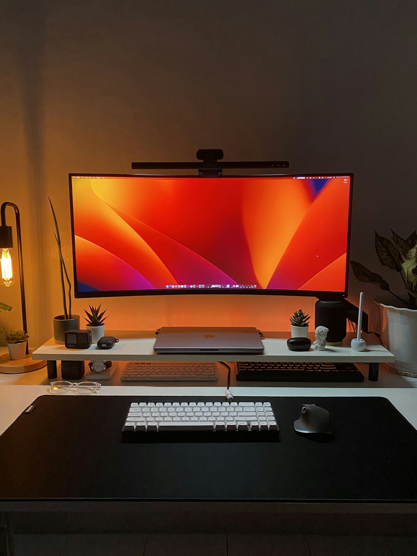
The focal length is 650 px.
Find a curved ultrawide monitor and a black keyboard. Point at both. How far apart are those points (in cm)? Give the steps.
Curved ultrawide monitor: at (209, 233), depth ≈ 181.3 cm
Black keyboard: at (297, 372), depth ≈ 174.2 cm
Difference in the image plane ≈ 44.2 cm
Depth difference = 181.3 - 174.2 = 7.1 cm
Distance = sqrt(difference in the image plane^2 + depth difference^2) = sqrt(44.2^2 + 7.1^2) = 44.8 cm
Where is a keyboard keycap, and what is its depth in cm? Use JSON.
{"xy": [186, 426], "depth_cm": 143.2}
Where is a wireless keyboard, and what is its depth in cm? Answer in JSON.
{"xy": [199, 422], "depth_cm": 144.5}
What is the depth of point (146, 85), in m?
1.969
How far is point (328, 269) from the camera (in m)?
1.798
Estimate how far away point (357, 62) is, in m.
1.957
